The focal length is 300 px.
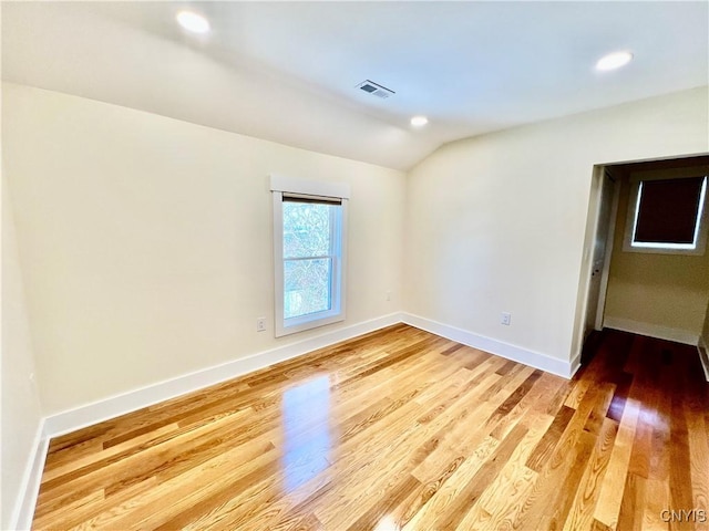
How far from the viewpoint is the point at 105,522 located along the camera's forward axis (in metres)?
1.36

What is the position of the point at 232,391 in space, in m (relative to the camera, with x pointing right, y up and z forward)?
(-1.01, -1.03, 2.43)

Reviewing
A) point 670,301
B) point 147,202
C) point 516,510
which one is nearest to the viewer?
point 516,510

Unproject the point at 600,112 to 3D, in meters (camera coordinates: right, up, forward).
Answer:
(1.98, 1.23, 2.38)

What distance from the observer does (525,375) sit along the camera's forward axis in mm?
2754

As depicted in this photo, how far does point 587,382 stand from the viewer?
2648mm

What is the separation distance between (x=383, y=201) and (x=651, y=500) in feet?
10.5

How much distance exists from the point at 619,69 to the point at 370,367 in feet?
9.31

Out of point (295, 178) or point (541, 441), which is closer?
point (541, 441)

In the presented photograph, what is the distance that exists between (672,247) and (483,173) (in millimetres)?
2548

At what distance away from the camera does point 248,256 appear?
8.64 ft

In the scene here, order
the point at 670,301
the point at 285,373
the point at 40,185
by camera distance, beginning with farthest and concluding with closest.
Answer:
the point at 670,301, the point at 285,373, the point at 40,185

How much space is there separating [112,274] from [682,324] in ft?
18.9

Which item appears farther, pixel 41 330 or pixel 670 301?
pixel 670 301

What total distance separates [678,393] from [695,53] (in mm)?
2532

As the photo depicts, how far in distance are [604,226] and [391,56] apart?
3.38 m

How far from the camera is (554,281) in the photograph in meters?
2.76

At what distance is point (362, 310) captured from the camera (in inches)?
146

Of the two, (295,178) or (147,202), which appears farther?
(295,178)

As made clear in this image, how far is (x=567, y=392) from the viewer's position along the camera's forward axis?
8.18ft

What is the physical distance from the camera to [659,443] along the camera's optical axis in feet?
6.24

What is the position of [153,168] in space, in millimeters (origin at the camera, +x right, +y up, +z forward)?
(-1420, 685, 2090)

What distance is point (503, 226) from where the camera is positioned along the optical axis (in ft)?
10.0
